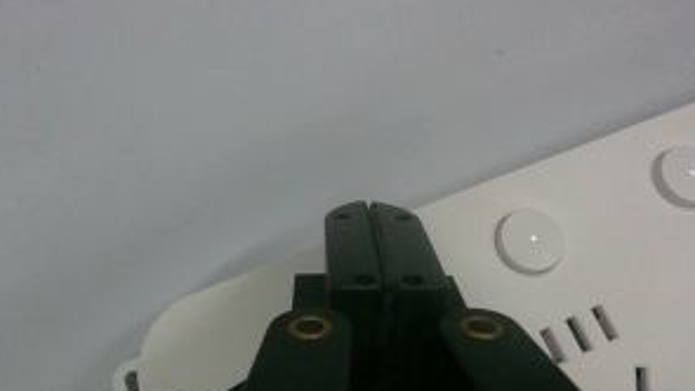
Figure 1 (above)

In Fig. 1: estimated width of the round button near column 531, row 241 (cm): 1.6
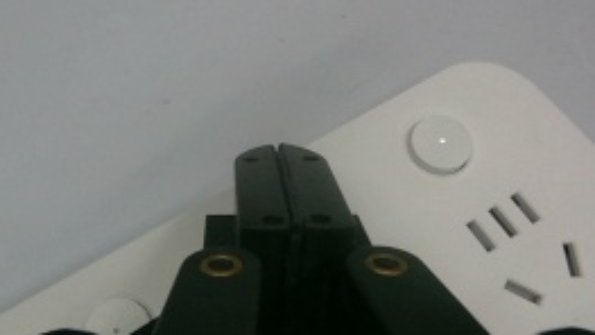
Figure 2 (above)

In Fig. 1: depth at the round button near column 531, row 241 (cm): 11.5
